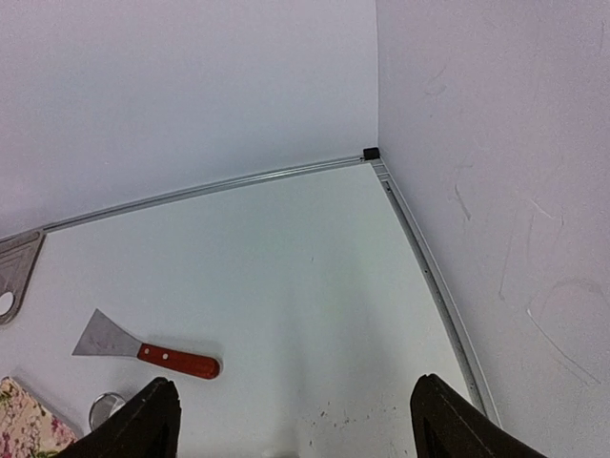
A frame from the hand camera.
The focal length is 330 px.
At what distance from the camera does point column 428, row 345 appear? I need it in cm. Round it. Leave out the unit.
33
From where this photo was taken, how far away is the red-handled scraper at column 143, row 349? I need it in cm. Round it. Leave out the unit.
36
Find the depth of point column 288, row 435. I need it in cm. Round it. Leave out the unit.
29
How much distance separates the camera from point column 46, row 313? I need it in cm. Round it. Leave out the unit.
43
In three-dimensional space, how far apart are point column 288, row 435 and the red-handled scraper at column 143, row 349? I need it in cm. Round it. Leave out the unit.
21
